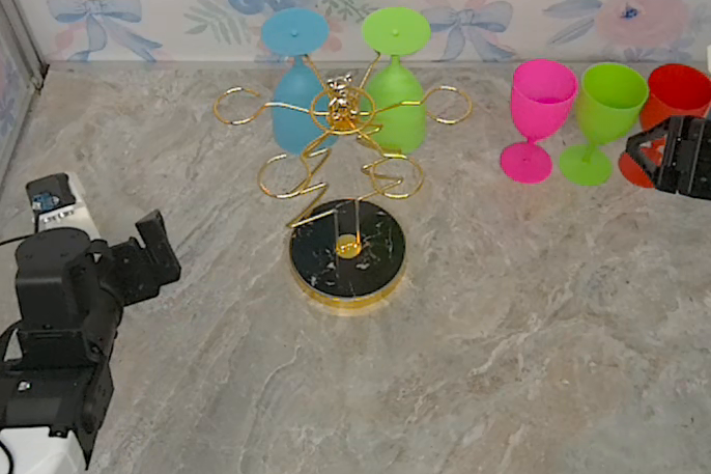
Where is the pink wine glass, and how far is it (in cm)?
(542, 96), 101.1 cm
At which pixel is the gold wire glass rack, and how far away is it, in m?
(347, 253), 1.000 m
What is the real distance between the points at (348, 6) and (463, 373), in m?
0.571
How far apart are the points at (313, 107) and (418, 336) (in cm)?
33.9
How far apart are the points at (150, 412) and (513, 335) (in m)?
0.440
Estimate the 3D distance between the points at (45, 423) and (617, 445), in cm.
62.1
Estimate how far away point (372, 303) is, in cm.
97.0
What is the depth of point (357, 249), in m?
1.003
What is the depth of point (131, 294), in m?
0.735
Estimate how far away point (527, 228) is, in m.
1.050
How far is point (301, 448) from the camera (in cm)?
86.3
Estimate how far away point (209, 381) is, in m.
0.912
